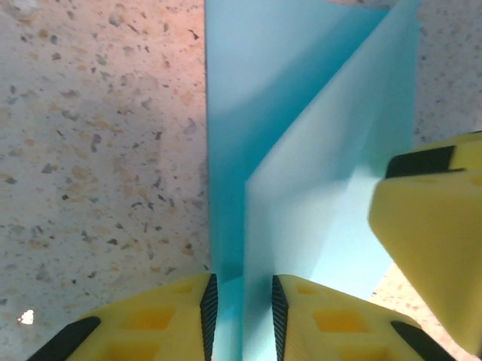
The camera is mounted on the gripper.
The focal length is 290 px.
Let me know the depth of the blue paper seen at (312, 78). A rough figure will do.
4 inches

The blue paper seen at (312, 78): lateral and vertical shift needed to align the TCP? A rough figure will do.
right: 1 inch / up: 2 inches

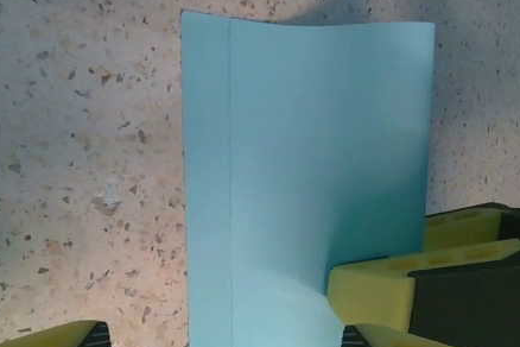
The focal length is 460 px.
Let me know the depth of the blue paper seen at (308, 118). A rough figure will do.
7 inches

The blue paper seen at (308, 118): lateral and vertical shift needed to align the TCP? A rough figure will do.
right: 1 inch / up: 1 inch

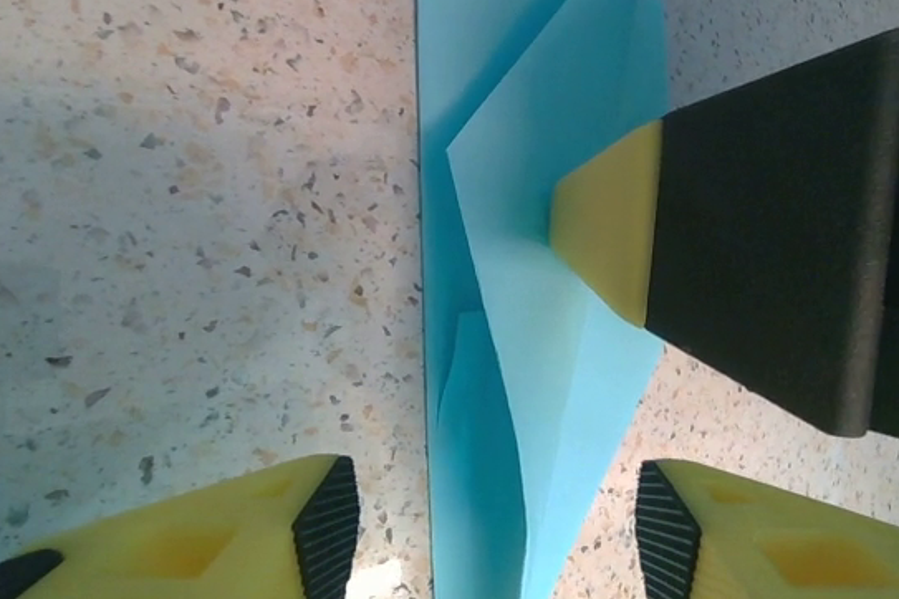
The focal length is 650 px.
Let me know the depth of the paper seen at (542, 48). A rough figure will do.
7 inches

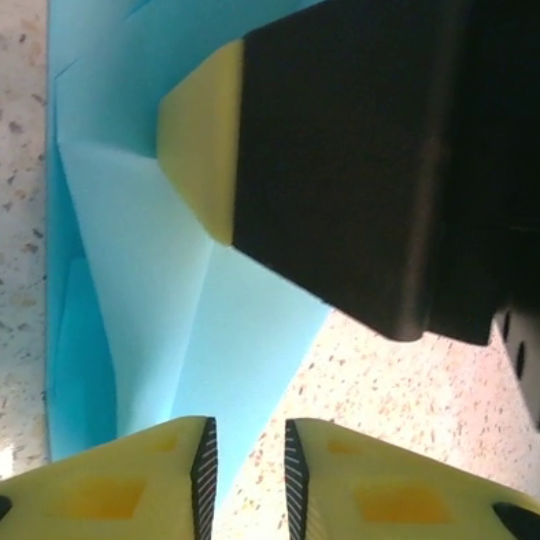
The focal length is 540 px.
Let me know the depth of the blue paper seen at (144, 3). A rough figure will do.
5 inches

